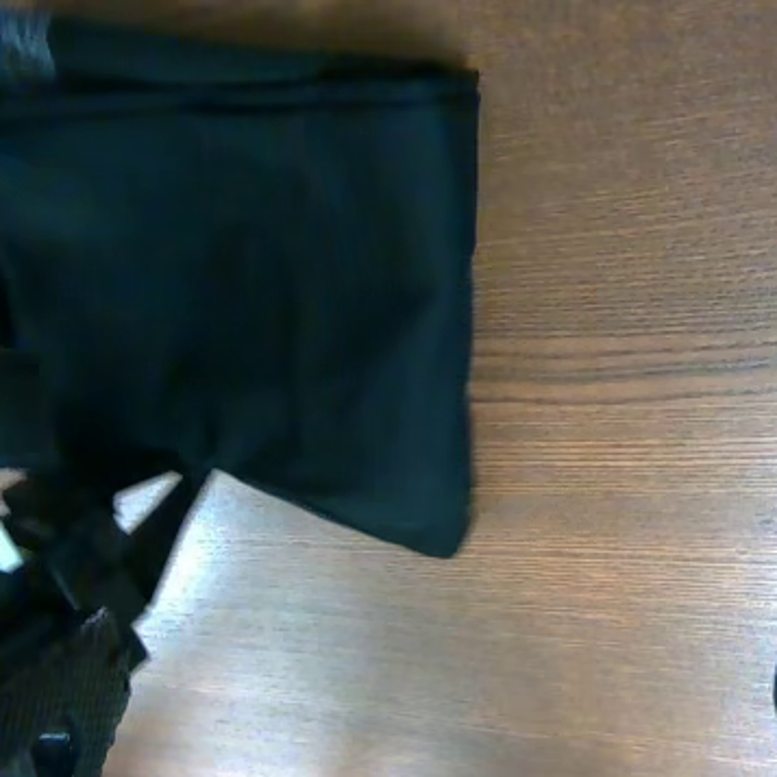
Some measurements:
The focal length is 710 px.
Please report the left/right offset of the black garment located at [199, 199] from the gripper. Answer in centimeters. left by 11.0 cm
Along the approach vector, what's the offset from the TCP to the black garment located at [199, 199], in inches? 9.3 in
